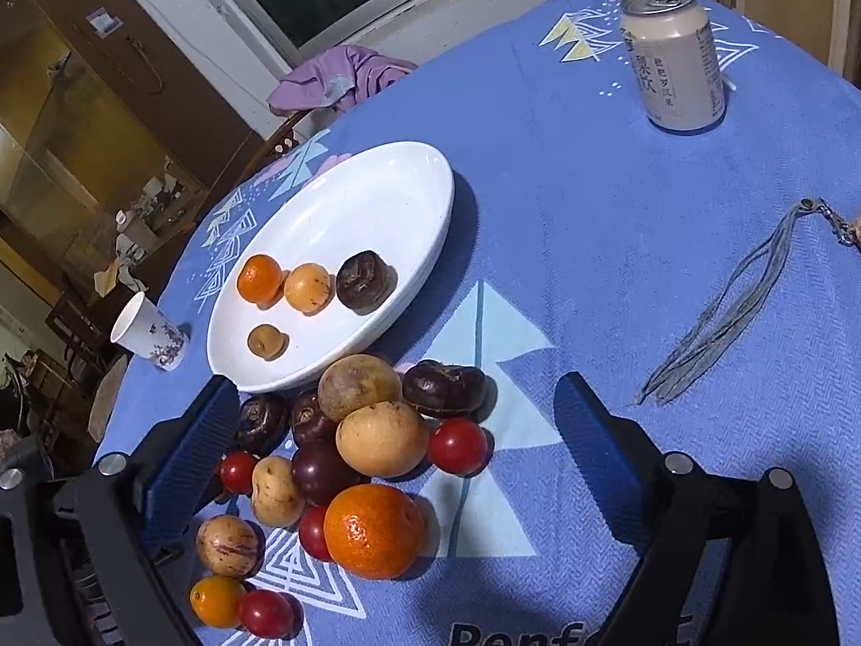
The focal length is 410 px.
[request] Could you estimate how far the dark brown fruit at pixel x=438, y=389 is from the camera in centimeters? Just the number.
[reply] 19
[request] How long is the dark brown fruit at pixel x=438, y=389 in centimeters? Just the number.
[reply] 4
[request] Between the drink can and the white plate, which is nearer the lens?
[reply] drink can
